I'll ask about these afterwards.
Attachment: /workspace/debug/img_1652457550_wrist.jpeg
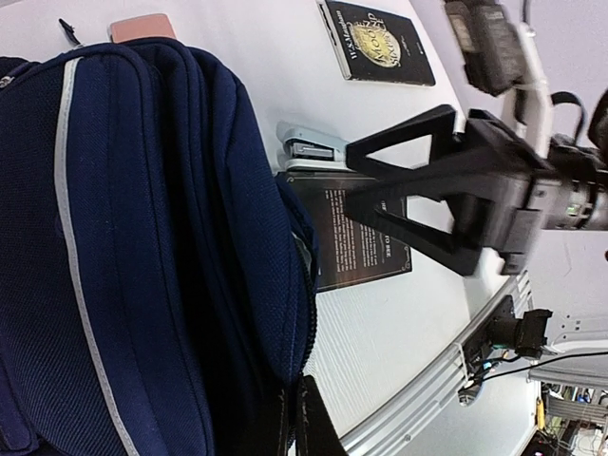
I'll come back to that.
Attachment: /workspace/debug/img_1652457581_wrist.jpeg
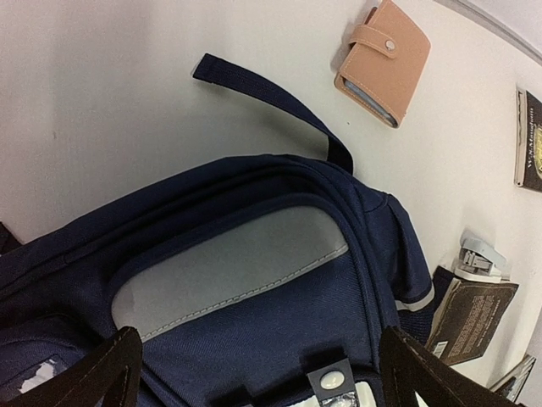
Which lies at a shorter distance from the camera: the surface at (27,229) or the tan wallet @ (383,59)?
surface at (27,229)
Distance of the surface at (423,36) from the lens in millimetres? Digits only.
228
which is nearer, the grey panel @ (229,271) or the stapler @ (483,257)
grey panel
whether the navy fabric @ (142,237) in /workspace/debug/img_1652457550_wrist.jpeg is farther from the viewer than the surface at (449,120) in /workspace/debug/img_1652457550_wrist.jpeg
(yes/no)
No.
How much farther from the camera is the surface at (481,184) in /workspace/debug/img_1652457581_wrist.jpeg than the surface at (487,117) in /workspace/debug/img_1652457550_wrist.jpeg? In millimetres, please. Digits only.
126
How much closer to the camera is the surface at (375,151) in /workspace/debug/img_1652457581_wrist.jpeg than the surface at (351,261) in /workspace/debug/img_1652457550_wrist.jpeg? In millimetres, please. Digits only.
156
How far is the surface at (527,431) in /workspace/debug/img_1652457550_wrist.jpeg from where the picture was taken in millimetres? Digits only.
643
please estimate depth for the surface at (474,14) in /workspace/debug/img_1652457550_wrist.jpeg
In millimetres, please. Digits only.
108
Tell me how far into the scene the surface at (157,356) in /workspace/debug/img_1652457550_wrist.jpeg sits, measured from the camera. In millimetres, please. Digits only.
110
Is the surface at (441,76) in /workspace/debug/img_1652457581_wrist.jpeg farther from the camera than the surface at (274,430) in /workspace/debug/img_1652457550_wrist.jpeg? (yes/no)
Yes.
